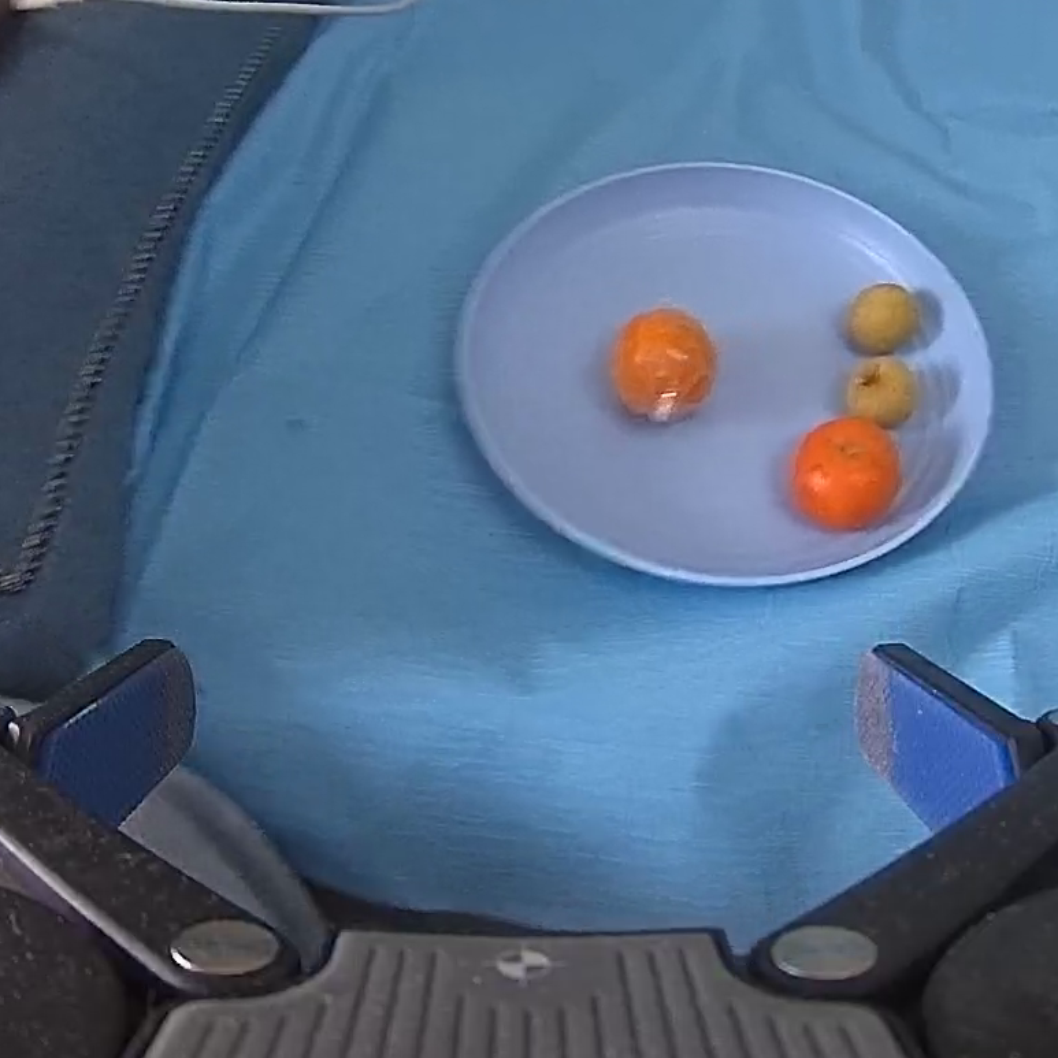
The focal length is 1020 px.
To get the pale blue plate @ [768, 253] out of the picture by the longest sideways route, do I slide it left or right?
left
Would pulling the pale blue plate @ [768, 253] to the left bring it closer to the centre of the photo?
yes
